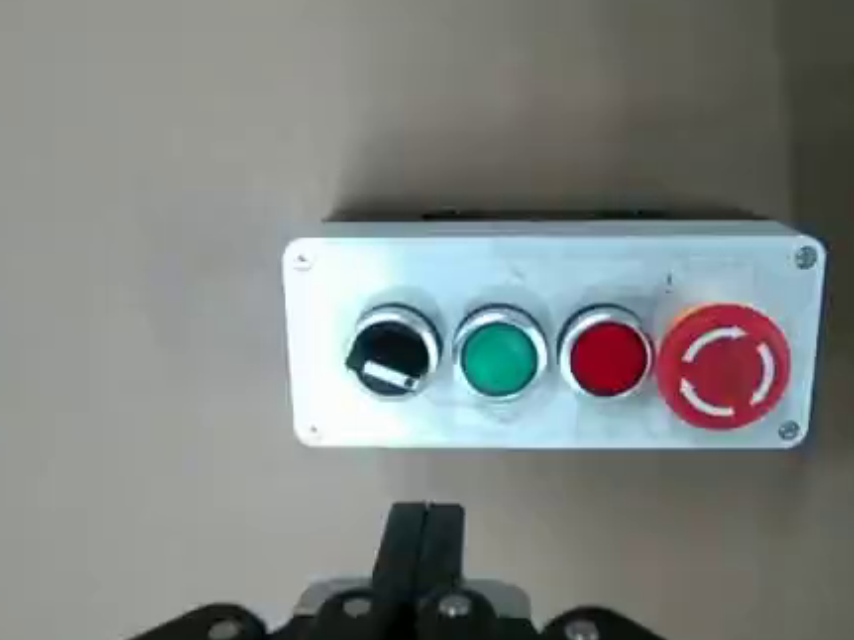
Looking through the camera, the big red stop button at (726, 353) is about 8.8 inches away.
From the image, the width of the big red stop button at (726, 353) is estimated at 1.5 inches.
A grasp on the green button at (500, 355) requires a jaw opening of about 0.9 inches.
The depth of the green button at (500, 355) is 9.3 inches.
